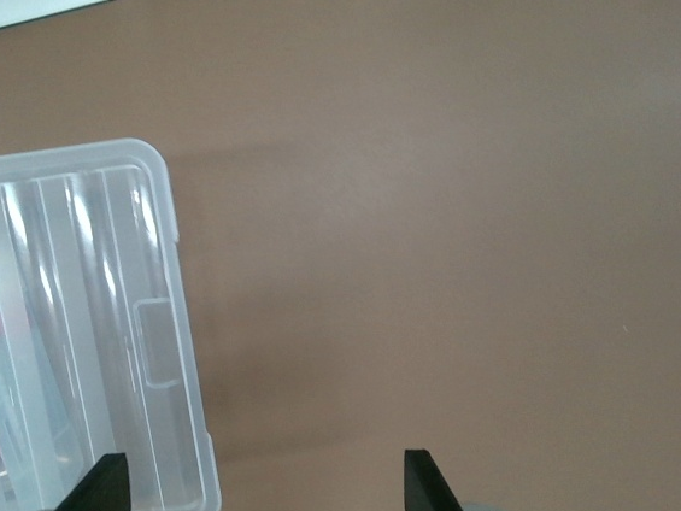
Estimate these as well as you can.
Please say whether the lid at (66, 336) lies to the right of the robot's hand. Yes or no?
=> No
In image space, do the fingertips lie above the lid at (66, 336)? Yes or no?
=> No.
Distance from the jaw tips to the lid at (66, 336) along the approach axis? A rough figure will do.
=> 31 centimetres.
